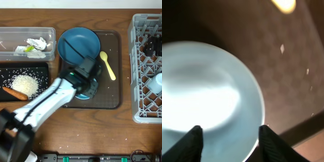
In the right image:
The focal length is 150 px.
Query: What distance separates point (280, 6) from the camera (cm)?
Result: 17 centimetres
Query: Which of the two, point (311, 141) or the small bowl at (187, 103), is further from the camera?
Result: point (311, 141)
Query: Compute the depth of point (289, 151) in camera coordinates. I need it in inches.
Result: 3 inches
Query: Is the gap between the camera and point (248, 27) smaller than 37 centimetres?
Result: yes
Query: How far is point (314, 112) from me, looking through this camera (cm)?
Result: 19 centimetres
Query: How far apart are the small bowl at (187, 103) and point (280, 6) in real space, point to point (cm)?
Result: 15 centimetres
